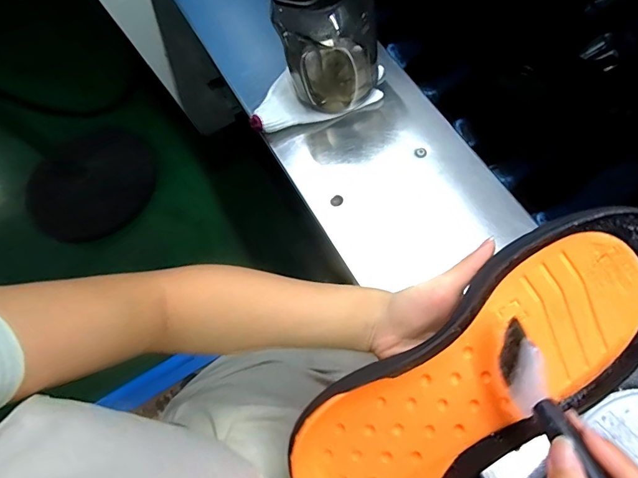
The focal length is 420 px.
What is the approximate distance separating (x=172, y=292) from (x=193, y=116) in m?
1.023

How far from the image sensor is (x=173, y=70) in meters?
1.114

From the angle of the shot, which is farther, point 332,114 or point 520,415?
point 332,114

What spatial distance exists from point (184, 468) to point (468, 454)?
0.607 ft

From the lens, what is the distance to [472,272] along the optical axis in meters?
0.302

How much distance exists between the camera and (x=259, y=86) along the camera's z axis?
0.654 meters

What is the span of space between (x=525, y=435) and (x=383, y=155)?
0.412 m

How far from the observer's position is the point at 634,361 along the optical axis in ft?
0.873

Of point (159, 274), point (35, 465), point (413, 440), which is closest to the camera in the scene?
point (35, 465)

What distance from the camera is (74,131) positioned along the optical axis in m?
1.466

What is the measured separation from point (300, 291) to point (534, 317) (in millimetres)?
182

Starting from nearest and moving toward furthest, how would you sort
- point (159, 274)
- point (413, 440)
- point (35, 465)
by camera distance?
1. point (35, 465)
2. point (413, 440)
3. point (159, 274)

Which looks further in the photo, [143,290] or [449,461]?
[143,290]

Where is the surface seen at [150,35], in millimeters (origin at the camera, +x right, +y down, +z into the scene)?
(-376, -468, 1020)

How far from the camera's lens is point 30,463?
189 millimetres

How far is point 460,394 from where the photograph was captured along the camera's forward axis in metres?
0.298

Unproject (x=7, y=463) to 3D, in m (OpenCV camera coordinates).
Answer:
(-0.118, 0.087, 0.184)

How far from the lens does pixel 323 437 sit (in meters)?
0.320

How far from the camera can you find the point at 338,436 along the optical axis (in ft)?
1.045

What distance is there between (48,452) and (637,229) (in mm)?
343

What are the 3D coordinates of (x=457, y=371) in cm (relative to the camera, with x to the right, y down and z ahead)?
(10.2, 9.6, 29.9)

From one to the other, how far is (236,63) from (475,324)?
0.580m

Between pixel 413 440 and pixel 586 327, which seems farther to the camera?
pixel 413 440
